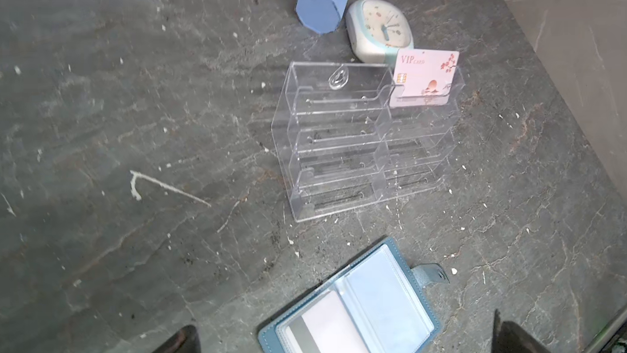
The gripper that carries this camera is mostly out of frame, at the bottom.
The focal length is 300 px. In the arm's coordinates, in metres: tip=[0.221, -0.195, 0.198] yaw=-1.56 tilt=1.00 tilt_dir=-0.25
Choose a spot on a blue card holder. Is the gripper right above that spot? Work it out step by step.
Blue card holder: at (340, 345)
Going straight down, the gripper lands at: (264, 346)
Offset right in the picture ≈ 0.065 m
Offset up in the picture ≈ 0.000 m
Picture right, in the arm's axes = (cos(yaw), sin(yaw)) = (cos(-1.56), sin(-1.56)) = (0.011, -1.000)
Picture up, in the arm's axes = (-sin(yaw), cos(yaw)) = (1.000, 0.011)
Move = offset right × picture right + offset up × picture up = 0.065 × (0.011, -1.000) + 0.000 × (1.000, 0.011) = (0.001, -0.065) m
Target = tip + move = (0.221, -0.195) + (0.001, -0.065) = (0.222, -0.260) m
Length of the move = √(0.001² + (-0.065)²) = 0.065 m
Lined up (within 0.02 m)? 0.065 ≥ 0.02, so no
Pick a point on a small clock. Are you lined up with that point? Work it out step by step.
Small clock: at (379, 27)
Going straight down, the gripper lands at: (264, 346)
Offset right in the picture ≈ 0.108 m
Offset up in the picture ≈ 0.372 m
Picture right, in the arm's axes = (cos(yaw), sin(yaw)) = (cos(-1.56), sin(-1.56)) = (0.011, -1.000)
Picture up, in the arm's axes = (-sin(yaw), cos(yaw)) = (1.000, 0.011)
Move = offset right × picture right + offset up × picture up = 0.108 × (0.011, -1.000) + 0.372 × (1.000, 0.011) = (0.373, -0.104) m
Target = tip + move = (0.221, -0.195) + (0.373, -0.104) = (0.594, -0.299) m
Length of the move = √(0.373² + (-0.104)²) = 0.387 m
Lined up (within 0.02 m)? 0.387 ≥ 0.02, so no
